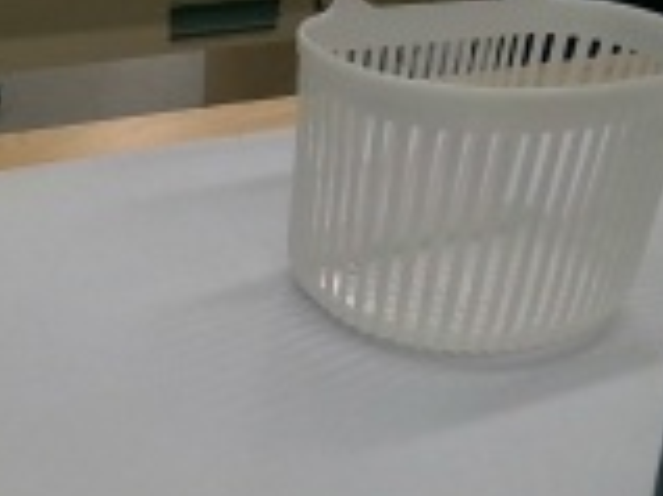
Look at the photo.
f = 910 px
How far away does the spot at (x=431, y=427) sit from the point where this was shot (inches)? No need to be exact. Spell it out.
Eleven inches.

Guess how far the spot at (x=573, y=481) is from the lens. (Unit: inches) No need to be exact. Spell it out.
Eleven inches.

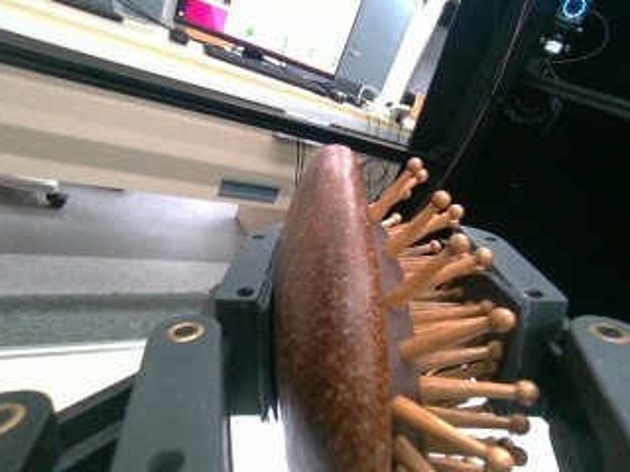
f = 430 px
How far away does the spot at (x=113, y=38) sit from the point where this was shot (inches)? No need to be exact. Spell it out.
Forty-one inches.

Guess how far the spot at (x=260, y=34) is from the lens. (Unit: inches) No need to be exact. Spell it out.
Fifty-nine inches.

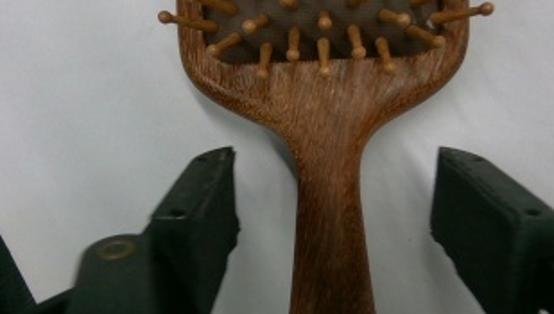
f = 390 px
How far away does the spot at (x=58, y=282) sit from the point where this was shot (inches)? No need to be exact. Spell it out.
Five inches.

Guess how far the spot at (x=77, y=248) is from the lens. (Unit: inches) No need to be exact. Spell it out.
Five inches.

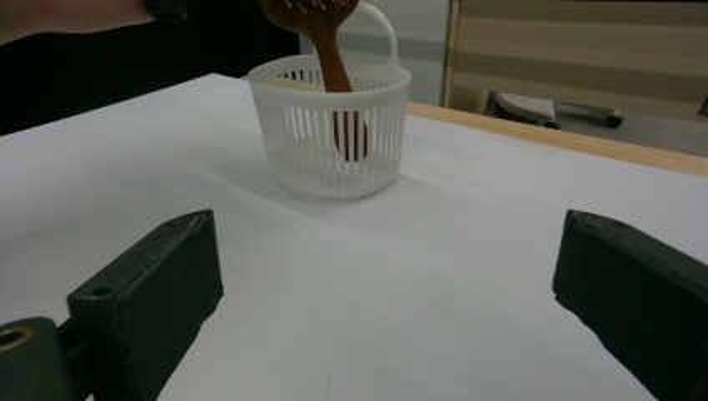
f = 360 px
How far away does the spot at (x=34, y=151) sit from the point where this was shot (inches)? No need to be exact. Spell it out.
Seventeen inches.

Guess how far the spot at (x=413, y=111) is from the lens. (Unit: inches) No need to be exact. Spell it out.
Twenty inches.

